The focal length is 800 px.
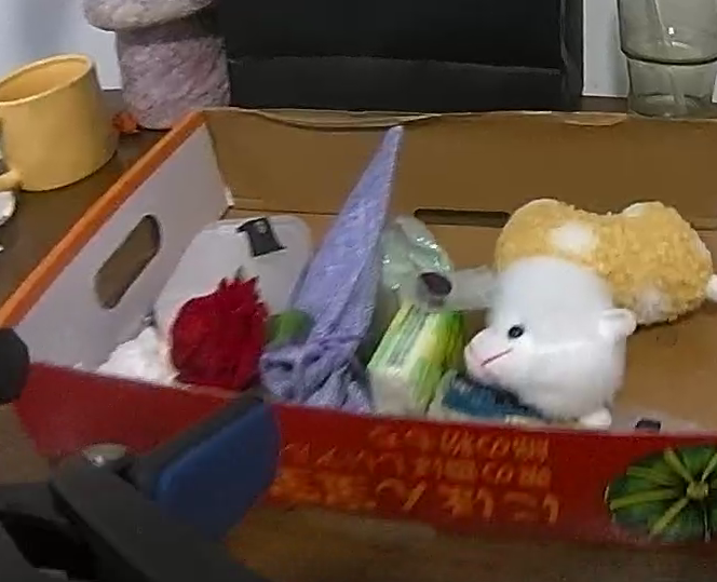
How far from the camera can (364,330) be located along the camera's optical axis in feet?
1.097

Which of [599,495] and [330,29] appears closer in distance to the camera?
[599,495]

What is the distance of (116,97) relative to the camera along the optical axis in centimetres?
71.9

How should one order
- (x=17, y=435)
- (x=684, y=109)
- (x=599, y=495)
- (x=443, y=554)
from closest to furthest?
(x=599, y=495) < (x=443, y=554) < (x=17, y=435) < (x=684, y=109)

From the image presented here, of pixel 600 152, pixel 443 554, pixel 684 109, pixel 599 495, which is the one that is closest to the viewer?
pixel 599 495

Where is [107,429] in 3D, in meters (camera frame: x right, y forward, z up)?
(-0.106, 0.320, -0.058)

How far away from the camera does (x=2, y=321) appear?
332 mm

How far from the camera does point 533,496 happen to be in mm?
268

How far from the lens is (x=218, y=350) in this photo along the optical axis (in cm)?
32.0

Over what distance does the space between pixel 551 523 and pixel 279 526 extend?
0.359ft

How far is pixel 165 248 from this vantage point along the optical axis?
0.455m

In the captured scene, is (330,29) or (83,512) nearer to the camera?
(83,512)

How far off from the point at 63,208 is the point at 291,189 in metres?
0.192

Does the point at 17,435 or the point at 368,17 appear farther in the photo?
the point at 368,17

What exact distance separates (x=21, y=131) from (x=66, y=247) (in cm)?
24.4

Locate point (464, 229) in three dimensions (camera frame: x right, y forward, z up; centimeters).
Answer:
(6.2, 46.5, 3.6)

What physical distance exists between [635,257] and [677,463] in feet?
0.418

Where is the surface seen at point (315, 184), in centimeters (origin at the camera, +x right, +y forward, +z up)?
(-2.7, 49.3, 6.5)

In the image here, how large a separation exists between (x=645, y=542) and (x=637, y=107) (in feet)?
1.244

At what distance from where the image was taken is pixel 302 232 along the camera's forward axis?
41.5cm

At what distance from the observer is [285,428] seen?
27.8 centimetres

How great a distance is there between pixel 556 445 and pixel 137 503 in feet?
0.612

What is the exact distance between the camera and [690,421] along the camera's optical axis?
0.321 meters
